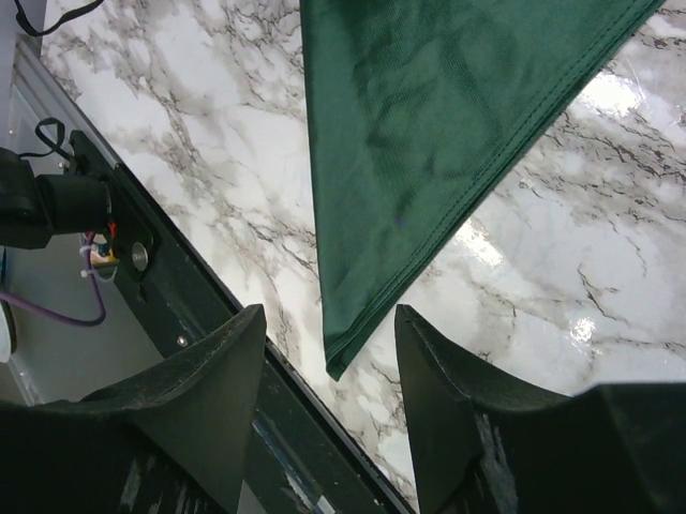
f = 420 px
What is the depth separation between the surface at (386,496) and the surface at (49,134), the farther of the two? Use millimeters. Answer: 207
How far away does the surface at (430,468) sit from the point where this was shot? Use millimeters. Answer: 91
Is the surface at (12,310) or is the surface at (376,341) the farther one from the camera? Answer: surface at (12,310)
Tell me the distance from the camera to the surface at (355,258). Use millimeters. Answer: 278
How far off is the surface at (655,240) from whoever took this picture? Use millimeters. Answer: 188
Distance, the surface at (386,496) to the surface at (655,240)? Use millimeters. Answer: 241
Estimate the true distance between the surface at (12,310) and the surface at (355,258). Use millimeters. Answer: 738
